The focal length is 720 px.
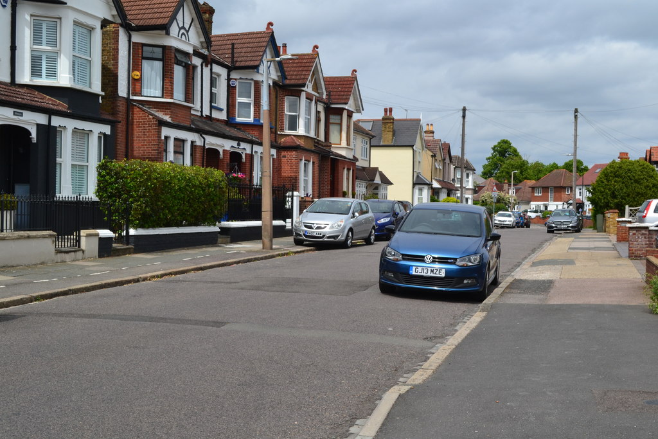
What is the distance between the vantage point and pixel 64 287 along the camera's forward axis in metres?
11.8

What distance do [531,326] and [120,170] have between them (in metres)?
11.9

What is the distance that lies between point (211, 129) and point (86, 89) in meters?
7.88

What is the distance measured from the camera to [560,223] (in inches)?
1719

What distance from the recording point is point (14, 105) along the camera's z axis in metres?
18.3

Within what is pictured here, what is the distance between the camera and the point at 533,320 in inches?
380

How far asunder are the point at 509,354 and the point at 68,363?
173 inches

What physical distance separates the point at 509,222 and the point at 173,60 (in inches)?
1421

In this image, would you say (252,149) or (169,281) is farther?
(252,149)

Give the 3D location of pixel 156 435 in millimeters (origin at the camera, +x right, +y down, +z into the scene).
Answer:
(-1157, 1447, 4816)

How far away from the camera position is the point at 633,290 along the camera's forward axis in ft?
39.9

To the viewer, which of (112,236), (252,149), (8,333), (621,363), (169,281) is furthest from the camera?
(252,149)

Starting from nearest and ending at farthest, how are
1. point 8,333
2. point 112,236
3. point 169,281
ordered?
1. point 8,333
2. point 169,281
3. point 112,236

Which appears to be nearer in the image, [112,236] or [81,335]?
[81,335]

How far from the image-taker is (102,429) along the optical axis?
16.1 feet

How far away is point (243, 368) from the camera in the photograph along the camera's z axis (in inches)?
264

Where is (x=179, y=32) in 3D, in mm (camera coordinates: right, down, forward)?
(-5425, -6791, 26094)

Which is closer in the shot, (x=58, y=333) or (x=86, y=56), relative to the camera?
(x=58, y=333)

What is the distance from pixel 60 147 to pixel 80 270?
7435mm

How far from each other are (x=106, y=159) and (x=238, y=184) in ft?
21.6

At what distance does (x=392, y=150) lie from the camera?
232 feet

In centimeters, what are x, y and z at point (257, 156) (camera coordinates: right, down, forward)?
(-328, -289, 3294)

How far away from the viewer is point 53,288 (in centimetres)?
1159
